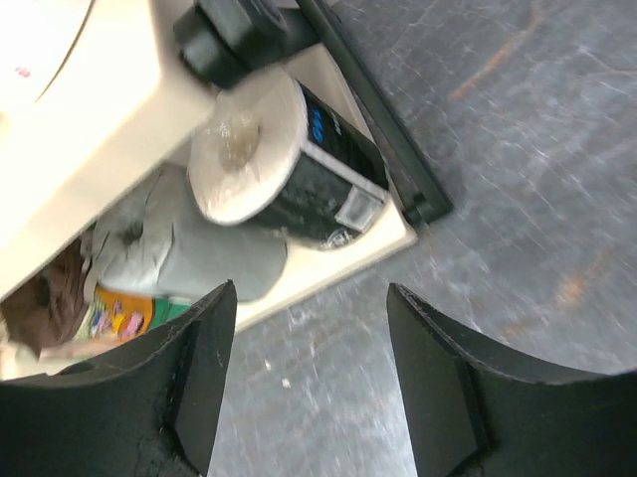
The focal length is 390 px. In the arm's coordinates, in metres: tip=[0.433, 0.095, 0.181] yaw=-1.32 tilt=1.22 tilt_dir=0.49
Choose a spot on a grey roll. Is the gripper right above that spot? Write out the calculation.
Grey roll: pixel (190, 258)
Spot straight below the gripper: (437, 320)
Error right in the picture ≈ -0.118 m
Error up in the picture ≈ 0.038 m
Picture right, in the arm's axes = (cos(yaw), sin(yaw)) = (cos(-1.32), sin(-1.32)) = (0.248, -0.969)
Picture up, in the arm's axes = (-sin(yaw), cos(yaw)) = (0.969, 0.248)
Move = error right × picture right + error up × picture up = -0.118 × (0.248, -0.969) + 0.038 × (0.969, 0.248) = (0.008, 0.124) m
New position = tip + move = (0.433, 0.095) + (0.008, 0.124) = (0.441, 0.219) m
Distance to move = √(0.008² + 0.124²) = 0.124 m
Lined up (within 0.02 m)? 0.124 ≥ 0.02, so no
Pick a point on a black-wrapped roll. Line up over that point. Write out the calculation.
Black-wrapped roll: pixel (300, 164)
Spot straight below the gripper: (437, 320)
Error right in the picture ≈ -0.029 m
Error up in the picture ≈ 0.077 m
Picture right, in the arm's axes = (cos(yaw), sin(yaw)) = (cos(-1.32), sin(-1.32)) = (0.248, -0.969)
Picture up, in the arm's axes = (-sin(yaw), cos(yaw)) = (0.969, 0.248)
Move = error right × picture right + error up × picture up = -0.029 × (0.248, -0.969) + 0.077 × (0.969, 0.248) = (0.067, 0.047) m
New position = tip + move = (0.433, 0.095) + (0.067, 0.047) = (0.500, 0.142) m
Distance to move = √(0.067² + 0.047²) = 0.082 m
Already lined up (within 0.02 m)? 0.082 ≥ 0.02, so no
